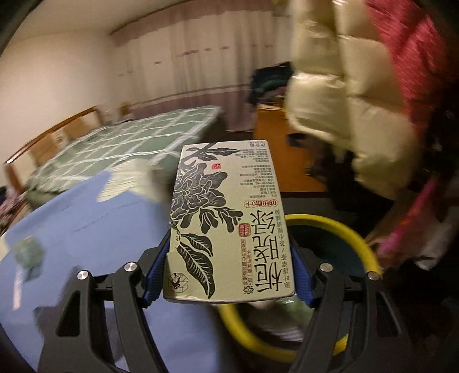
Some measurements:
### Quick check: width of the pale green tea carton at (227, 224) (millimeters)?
~69 mm

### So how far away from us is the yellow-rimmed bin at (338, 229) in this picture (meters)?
~0.244 m

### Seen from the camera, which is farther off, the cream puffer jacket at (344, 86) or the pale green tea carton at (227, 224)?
the cream puffer jacket

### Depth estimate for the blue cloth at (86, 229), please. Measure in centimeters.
~22.2 cm

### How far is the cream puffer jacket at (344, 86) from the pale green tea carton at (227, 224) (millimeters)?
~236 mm

